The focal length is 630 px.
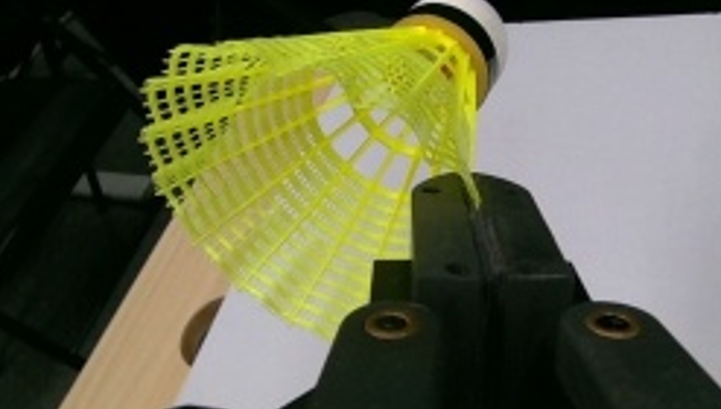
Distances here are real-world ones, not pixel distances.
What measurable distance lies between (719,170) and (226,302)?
279 millimetres

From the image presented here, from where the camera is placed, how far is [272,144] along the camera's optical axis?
0.473ft

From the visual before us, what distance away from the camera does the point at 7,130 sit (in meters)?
1.055

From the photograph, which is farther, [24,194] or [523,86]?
[24,194]

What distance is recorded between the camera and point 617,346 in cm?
6.8

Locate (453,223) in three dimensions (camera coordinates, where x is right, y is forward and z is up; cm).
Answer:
(1.5, 9.7, -0.3)

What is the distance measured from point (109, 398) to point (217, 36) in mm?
1174

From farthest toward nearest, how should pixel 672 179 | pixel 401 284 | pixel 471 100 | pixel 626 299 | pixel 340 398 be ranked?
pixel 672 179, pixel 626 299, pixel 471 100, pixel 401 284, pixel 340 398

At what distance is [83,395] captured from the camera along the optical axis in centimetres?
39.7

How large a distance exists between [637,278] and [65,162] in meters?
0.916

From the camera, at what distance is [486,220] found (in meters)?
0.096

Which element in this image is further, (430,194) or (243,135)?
(243,135)

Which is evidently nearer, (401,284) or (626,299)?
(401,284)

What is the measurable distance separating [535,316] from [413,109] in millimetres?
69

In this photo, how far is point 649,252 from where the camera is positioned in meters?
0.298

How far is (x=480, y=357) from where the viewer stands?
82mm

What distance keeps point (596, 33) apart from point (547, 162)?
112 mm

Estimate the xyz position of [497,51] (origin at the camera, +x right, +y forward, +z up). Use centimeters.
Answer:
(3.1, 14.1, 3.4)

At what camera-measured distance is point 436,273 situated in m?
0.083

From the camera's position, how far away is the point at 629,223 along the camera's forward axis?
12.25 inches

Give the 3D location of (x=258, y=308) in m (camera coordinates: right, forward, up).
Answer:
(-0.057, 0.362, -0.059)

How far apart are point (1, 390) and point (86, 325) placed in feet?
0.639

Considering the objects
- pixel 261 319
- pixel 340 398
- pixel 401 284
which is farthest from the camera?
pixel 261 319
